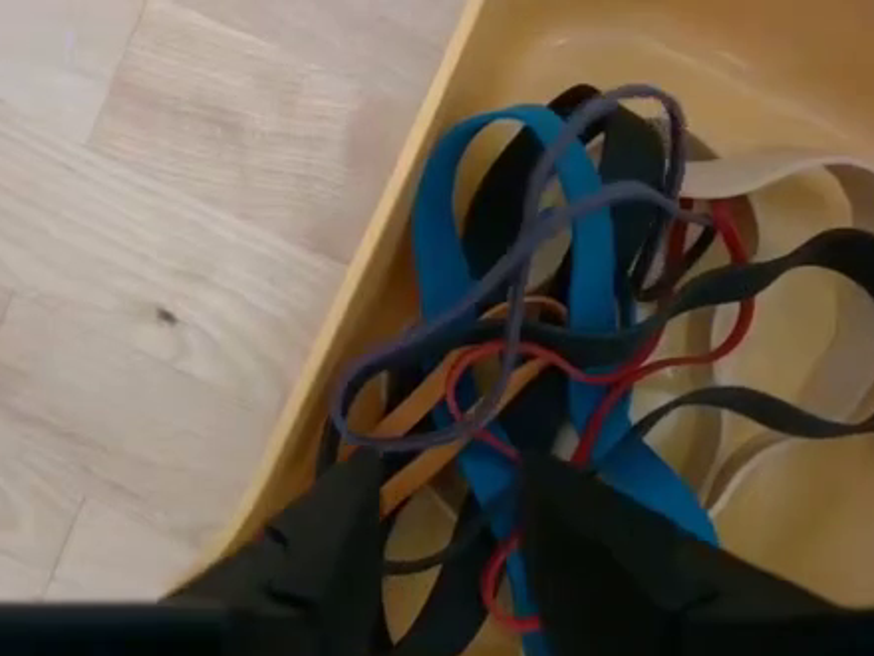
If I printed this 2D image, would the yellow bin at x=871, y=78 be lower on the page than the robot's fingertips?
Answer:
No.
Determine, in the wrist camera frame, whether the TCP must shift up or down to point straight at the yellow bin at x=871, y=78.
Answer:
Looks like up.
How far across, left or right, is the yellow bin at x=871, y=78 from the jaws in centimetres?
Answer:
Something like 10.4 cm to the right.
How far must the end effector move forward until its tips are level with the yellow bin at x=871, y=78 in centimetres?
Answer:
Around 6.7 cm forward.
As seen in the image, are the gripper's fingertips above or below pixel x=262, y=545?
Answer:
In the image, the gripper's fingertips are above pixel x=262, y=545.
